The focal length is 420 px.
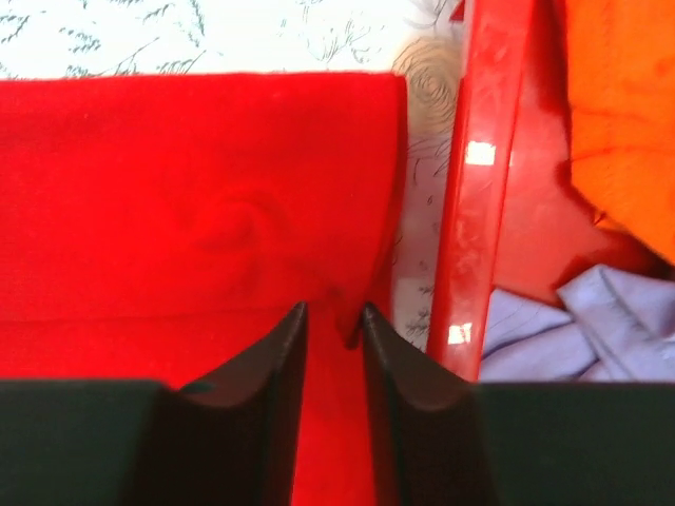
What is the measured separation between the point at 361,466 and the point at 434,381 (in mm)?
157

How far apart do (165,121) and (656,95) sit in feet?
0.615

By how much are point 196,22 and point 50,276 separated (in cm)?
12.9

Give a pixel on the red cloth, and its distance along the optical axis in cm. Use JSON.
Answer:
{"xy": [190, 190], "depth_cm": 17.6}

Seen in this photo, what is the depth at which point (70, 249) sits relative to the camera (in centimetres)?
18.3

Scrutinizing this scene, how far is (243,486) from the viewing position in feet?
0.209

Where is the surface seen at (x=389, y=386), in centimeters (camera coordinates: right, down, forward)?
(1.0, 2.4, 7.7)

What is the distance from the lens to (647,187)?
15.6 cm

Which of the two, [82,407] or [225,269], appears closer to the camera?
[82,407]

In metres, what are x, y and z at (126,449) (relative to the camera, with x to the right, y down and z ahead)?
(-0.017, 0.015, 0.032)

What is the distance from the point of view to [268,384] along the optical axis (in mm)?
77

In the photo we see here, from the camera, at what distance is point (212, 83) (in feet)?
0.556

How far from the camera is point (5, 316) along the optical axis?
7.54 inches

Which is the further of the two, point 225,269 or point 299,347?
point 225,269

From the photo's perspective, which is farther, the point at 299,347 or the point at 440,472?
the point at 299,347

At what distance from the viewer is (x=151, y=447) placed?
0.036 meters

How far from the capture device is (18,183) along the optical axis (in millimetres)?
178

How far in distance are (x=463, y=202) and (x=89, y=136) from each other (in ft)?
0.512
